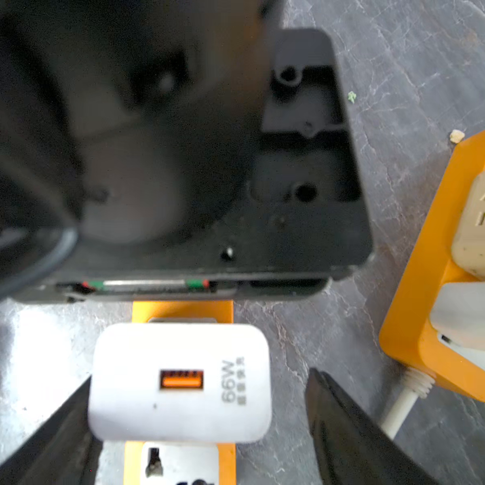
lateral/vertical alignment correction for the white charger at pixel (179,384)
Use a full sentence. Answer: In the wrist camera view, aligning the jaws with the white charger at pixel (179,384) takes a move of 0.01 m left and 0.02 m up.
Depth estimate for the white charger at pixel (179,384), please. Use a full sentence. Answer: As far as I can tell, the white charger at pixel (179,384) is 0.08 m from the camera.
